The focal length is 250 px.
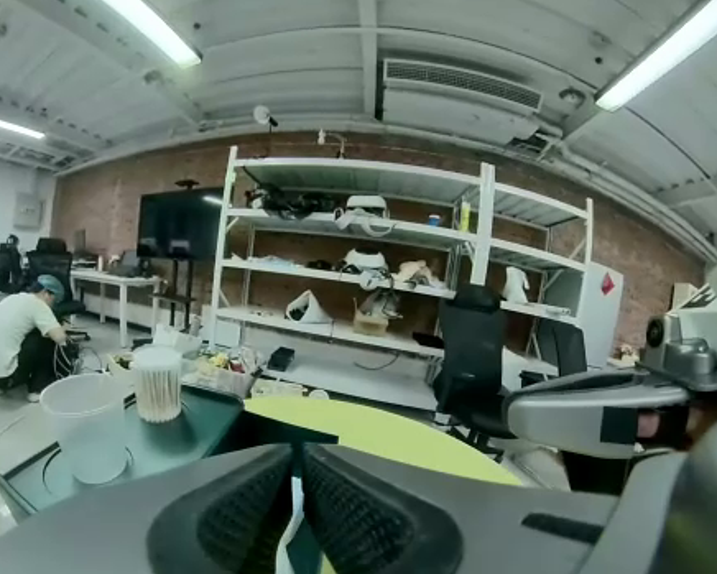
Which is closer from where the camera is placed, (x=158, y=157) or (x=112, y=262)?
(x=112, y=262)

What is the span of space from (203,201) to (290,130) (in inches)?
52.14

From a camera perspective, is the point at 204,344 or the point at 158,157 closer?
the point at 204,344

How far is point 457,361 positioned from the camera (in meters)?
1.637

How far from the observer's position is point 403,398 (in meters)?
2.002

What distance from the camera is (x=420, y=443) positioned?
1.304 ft

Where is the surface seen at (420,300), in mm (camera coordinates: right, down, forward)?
(634, 127, 2617)

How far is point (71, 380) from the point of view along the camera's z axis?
110 millimetres

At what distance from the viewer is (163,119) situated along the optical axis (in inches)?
99.23

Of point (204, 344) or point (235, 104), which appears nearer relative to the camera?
point (204, 344)

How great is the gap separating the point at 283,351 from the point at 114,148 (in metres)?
4.188

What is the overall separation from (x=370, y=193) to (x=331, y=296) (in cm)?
114.0

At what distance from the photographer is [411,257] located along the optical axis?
2626 mm

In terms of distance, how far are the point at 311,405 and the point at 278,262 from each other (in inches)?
66.12

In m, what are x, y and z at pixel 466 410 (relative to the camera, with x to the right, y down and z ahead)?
(0.607, 0.637, 1.250)

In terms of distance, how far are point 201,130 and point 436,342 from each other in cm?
362.3

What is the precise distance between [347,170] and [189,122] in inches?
89.25

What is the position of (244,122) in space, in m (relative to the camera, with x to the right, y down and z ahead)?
(-1.244, -2.035, 2.575)

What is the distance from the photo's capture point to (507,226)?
2.648 metres

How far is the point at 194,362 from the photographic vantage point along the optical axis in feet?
4.824

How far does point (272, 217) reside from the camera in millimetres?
2008
